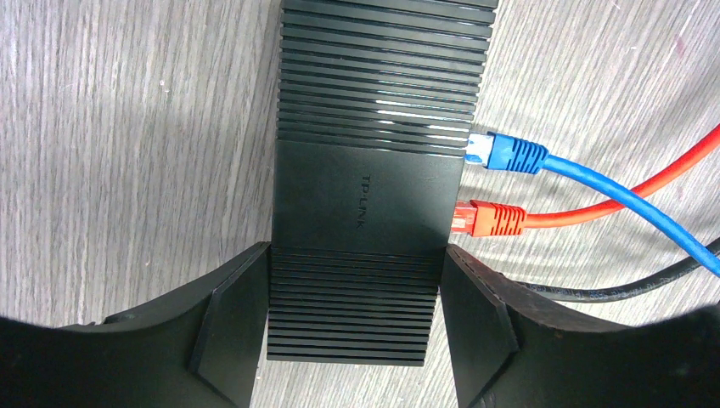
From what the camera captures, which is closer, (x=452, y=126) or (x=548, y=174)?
(x=452, y=126)

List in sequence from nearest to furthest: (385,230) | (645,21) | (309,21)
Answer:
(309,21) → (385,230) → (645,21)

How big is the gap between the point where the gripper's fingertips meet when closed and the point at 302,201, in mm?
34

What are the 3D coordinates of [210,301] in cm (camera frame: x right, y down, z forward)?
(-3.5, 2.3, 8.7)

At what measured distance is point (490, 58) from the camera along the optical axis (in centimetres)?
14.8

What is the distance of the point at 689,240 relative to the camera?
5.78 inches

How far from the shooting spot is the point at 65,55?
12.4 cm

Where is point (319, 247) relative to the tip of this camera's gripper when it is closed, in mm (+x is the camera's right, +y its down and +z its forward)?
(-11, -3, -16)

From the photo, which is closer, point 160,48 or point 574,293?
point 160,48

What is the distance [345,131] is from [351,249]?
1.68 inches

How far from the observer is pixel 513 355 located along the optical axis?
71 millimetres

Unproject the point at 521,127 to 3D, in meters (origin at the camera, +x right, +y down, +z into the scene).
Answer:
(0.071, -0.034, 0.160)

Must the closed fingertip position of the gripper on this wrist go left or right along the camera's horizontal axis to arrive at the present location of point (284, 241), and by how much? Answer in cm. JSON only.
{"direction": "left", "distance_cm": 2.4}

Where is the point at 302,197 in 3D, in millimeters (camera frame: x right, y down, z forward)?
(-20, -2, 127)

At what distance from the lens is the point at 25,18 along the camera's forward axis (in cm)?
11.9

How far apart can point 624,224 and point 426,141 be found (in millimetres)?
134

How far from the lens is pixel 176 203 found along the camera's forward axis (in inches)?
5.78

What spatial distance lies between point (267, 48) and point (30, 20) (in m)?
0.08

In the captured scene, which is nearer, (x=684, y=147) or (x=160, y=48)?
(x=160, y=48)

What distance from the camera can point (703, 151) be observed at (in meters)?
0.16

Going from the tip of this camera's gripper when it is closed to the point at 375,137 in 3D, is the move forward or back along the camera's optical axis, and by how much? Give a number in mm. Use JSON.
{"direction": "back", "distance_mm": 26}

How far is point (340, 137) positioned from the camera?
0.12 metres

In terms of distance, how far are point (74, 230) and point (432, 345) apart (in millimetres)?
171

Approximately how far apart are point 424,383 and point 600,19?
19.2cm

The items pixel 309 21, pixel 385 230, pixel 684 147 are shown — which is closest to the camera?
pixel 309 21

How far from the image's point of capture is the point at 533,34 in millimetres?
148

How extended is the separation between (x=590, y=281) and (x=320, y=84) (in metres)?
0.18
